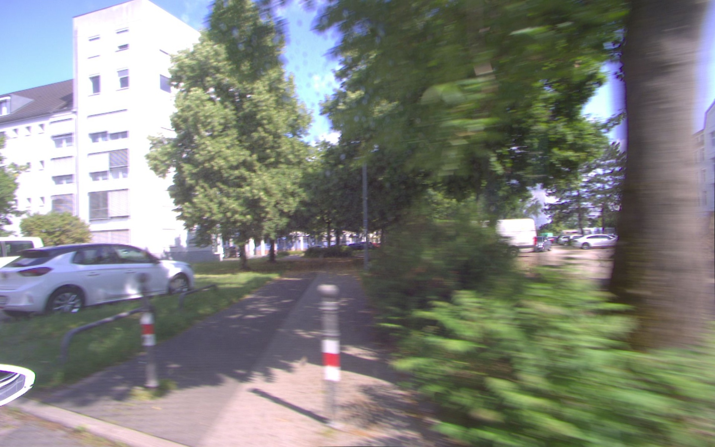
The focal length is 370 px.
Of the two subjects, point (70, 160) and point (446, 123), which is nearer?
point (446, 123)

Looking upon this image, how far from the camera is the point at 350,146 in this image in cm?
322

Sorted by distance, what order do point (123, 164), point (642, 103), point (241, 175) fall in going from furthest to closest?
point (123, 164), point (241, 175), point (642, 103)

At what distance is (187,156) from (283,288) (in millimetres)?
9563

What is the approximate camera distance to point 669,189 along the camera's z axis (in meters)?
2.32

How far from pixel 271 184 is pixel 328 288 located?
8410mm

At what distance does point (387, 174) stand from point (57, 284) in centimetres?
878

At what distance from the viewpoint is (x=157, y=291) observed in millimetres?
8761

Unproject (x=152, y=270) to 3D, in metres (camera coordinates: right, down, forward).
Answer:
(-5.13, 0.98, 9.12)

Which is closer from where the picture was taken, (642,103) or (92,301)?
(642,103)

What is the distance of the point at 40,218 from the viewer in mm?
25109

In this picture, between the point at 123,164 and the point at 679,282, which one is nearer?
the point at 679,282

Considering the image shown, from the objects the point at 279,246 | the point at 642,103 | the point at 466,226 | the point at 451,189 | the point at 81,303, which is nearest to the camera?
the point at 642,103

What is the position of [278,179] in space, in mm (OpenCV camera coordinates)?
(-3727, -2290, 17229)

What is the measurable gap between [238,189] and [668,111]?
1604cm

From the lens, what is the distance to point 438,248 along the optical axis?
16.0 feet

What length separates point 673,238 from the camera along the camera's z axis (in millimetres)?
2278

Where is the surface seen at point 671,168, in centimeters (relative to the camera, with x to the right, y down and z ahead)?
(202, -38, 236)

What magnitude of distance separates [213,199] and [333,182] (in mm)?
5479

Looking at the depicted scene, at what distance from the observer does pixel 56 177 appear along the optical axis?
32.3 m

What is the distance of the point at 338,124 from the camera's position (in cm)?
275

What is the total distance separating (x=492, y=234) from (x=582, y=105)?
86.3 inches

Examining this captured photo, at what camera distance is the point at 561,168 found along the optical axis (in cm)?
1703
